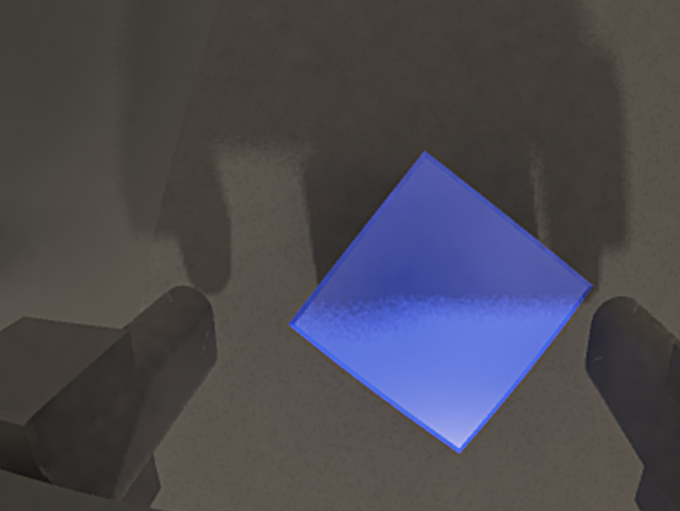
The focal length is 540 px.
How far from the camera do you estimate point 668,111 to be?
0.451ft

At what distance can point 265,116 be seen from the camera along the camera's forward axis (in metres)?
0.152

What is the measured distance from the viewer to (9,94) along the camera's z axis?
16.4cm

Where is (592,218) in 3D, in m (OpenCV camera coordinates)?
(0.071, -0.010, 0.142)

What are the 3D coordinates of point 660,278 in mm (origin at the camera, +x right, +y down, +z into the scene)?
(93, 8, 139)

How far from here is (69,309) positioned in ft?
0.531

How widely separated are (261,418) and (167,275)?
5.0 centimetres

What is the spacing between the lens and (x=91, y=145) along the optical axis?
0.524 feet

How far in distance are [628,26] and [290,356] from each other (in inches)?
5.57

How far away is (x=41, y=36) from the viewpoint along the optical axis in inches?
6.37

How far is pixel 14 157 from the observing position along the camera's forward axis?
0.164 metres

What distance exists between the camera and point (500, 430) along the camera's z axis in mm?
146
